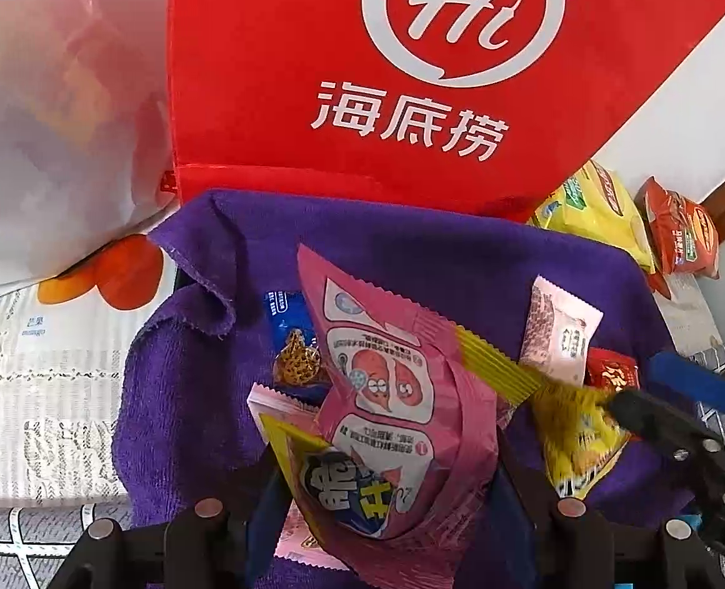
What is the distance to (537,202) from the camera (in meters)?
0.22

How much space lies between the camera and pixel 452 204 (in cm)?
21.7

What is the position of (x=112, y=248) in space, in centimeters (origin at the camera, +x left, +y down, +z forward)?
(14.6, -3.1, 18.9)

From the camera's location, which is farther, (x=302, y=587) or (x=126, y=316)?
(x=126, y=316)

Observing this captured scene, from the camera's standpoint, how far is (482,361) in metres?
0.12

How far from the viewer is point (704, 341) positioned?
31.0 centimetres

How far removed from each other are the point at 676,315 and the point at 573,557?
1.325 ft

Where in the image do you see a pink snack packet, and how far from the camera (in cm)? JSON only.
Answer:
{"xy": [395, 401], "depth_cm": 8.8}

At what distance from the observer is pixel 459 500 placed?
0.292 ft

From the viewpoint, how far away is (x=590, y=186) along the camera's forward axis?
0.28 metres

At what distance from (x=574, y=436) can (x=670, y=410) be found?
0.06m

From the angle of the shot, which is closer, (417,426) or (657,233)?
(417,426)

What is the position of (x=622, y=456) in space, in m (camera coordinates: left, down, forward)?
(-0.166, 0.100, 0.188)

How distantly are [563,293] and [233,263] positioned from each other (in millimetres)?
207

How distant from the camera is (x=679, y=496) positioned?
0.517ft

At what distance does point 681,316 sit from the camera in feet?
1.05

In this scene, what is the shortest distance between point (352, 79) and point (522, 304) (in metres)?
0.17

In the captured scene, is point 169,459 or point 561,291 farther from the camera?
point 561,291
